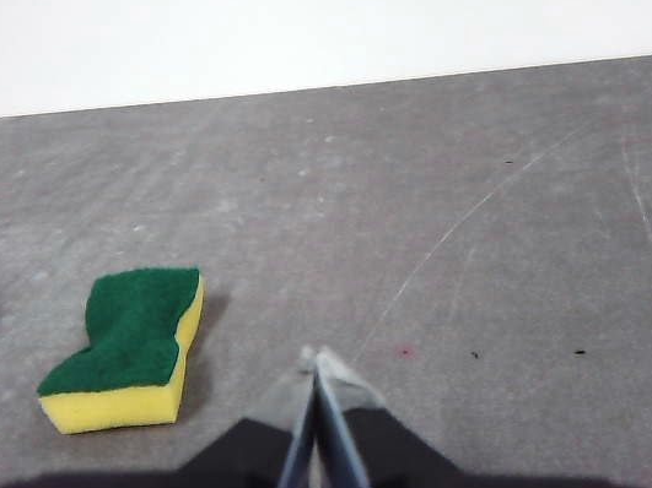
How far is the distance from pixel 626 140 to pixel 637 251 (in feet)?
0.617

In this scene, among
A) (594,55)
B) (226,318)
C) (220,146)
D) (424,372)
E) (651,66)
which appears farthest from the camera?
(594,55)

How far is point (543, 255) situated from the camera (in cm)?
37.1

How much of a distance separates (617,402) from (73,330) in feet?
1.052

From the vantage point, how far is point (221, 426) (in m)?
0.279

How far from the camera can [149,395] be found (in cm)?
27.0

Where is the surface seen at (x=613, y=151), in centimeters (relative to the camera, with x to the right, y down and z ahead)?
(25.0, -8.1, 49.1)

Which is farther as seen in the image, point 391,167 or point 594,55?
point 594,55

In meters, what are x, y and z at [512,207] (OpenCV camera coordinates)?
(0.144, -0.028, 0.431)

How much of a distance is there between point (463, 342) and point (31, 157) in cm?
58.8

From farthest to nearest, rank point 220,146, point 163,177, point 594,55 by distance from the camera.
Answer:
point 594,55
point 220,146
point 163,177

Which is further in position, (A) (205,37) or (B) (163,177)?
(A) (205,37)

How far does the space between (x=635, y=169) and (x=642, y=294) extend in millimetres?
172

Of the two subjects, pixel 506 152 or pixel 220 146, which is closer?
pixel 506 152

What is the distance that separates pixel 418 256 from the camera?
38.8 centimetres

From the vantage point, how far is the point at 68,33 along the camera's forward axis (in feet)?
2.549

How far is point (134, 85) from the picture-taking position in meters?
0.807

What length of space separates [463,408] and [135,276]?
0.208 metres

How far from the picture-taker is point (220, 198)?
511mm

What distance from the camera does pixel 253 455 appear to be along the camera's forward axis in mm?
82

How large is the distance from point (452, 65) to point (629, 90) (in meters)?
0.220

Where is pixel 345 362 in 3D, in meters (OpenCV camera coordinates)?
(0.011, 0.067, 0.309)

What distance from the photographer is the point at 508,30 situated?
717 millimetres
